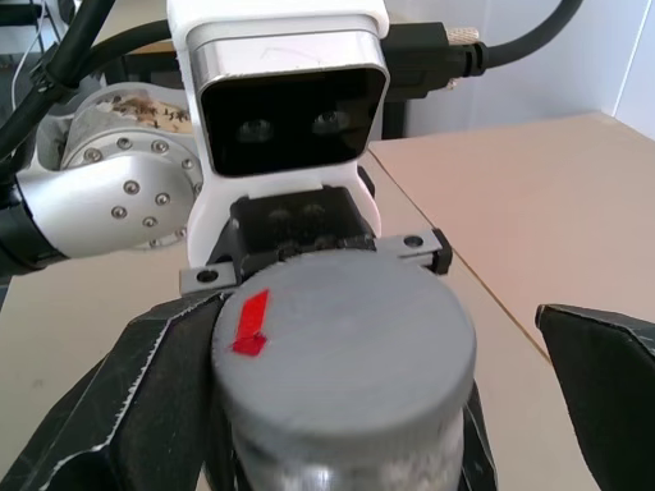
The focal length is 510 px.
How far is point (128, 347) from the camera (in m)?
0.069
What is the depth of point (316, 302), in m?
0.093
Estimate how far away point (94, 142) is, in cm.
18.4
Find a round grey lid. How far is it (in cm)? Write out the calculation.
Position in the image: (357, 371)
Endpoints: (213, 356), (475, 356)
Size in the image = 475 − 213 = 262 px
Real size ≈ 4.4 cm
Depth = focal length × real size ÷ size in the image = 510 × 4.4 ÷ 262 = 8.6 cm
